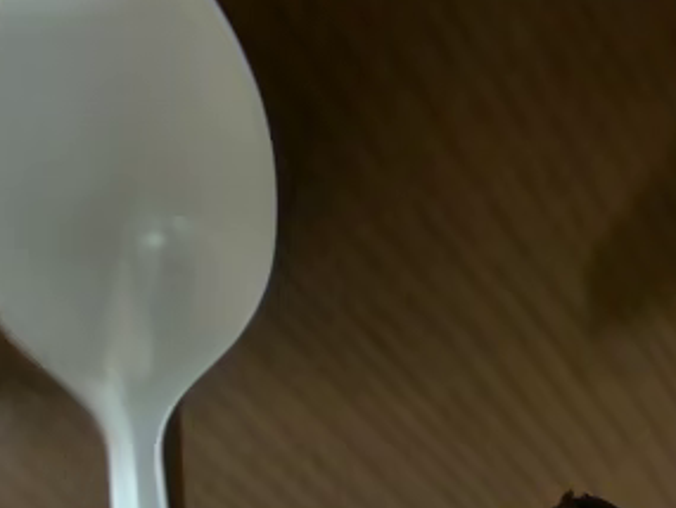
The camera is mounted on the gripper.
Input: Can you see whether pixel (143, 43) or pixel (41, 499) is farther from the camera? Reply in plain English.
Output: Pixel (41, 499) lies farther out.
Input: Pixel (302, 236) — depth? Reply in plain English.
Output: It's 0.106 meters away.
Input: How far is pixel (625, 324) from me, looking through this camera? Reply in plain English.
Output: It's roughly 0.122 meters from the lens.
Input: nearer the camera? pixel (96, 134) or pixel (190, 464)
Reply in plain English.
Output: Looks like pixel (96, 134).
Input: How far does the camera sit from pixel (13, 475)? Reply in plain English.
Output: Looks like 0.116 meters.
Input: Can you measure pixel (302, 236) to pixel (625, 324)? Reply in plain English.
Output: Roughly 0.051 meters.
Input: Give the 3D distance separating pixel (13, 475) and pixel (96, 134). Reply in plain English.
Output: 0.061 meters or so.
